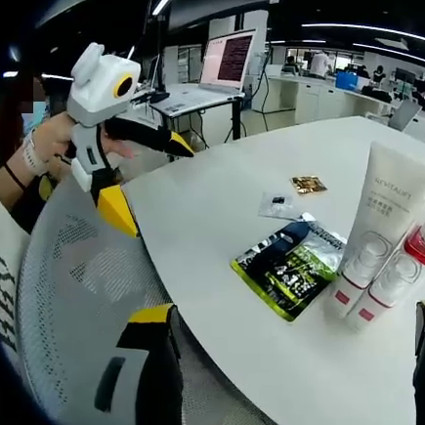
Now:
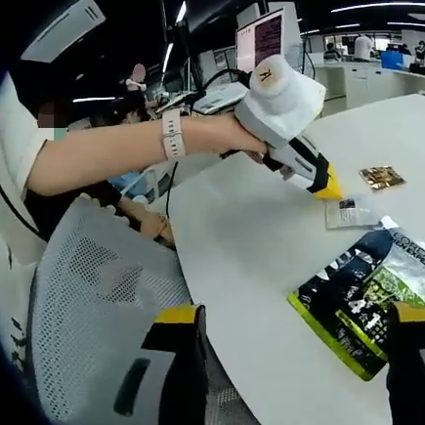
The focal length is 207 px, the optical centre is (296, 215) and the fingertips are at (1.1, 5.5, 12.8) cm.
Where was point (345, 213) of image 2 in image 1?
[274, 207]
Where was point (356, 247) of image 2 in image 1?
[281, 232]
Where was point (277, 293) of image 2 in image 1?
[221, 260]
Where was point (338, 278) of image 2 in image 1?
[267, 252]
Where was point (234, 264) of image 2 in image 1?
[189, 239]
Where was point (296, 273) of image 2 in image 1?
[235, 246]
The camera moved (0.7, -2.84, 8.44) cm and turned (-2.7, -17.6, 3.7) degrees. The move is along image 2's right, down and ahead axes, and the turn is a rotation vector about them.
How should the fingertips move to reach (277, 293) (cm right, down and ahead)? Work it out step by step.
In image 1: (221, 260)
Lens distortion: small
With the camera's turn undone = (221, 260) rotated by (2.7, 17.6, -3.7) degrees = (290, 250)
Disparity in y = 250 − 293 = -43 px
Pixels from centre = 250 − 215 = 35 px
Depth = (focal length × move down − pixels from centre × move ahead) / disparity = (207 × (-2.84) − 35 × 8.44) / (-43) = (-587.88 − 295.4) / (-43) = -883.28 / (-43) = 20.5 cm
Right of the camera ≈ -2.0 cm
Down from the camera ≈ 8.2 cm
From the fingertips = (right, down, depth) − fingertips = (-2.0, 8.2, 20.5) − (1.1, 5.5, 12.8) = (-3.1, 2.7, 7.7) cm
Is that point where the fingertips would close? no
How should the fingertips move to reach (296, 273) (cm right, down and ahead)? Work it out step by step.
In image 1: (235, 246)
Lens distortion: small
With the camera's turn undone = (235, 246) rotated by (2.7, 17.6, -3.7) degrees = (302, 237)
Disparity in y = 237 − 273 = -36 px
Pixels from centre = 237 − 215 = 22 px
Depth = (focal length × move down − pixels from centre × move ahead) / disparity = (207 × (-2.84) − 22 × 8.44) / (-36) = (-587.88 − 185.68) / (-36) = -773.56 / (-36) = 21.5 cm
Right of the camera ≈ 0.0 cm
Down from the camera ≈ 6.2 cm
From the fingertips = (right, down, depth) − fingertips = (0.0, 6.2, 21.5) − (1.1, 5.5, 12.8) = (-1.1, 0.7, 8.7) cm
Is that point where the fingertips would close? no
